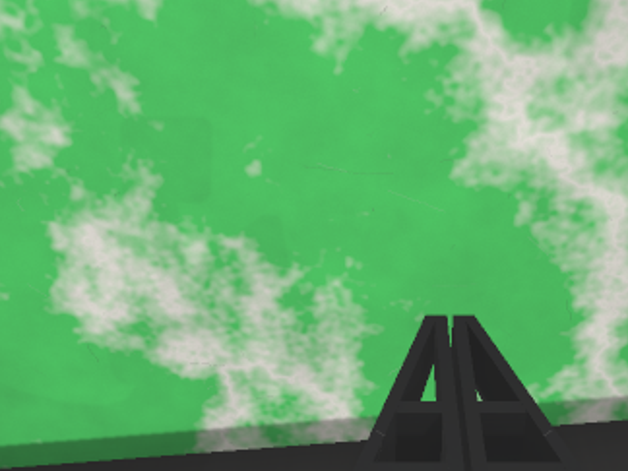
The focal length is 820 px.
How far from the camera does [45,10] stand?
403mm

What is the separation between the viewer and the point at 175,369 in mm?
530

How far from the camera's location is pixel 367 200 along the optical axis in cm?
44.8

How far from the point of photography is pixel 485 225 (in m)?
0.450

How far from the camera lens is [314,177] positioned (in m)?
0.442

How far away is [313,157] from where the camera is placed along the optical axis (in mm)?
436

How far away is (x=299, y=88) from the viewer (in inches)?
16.28
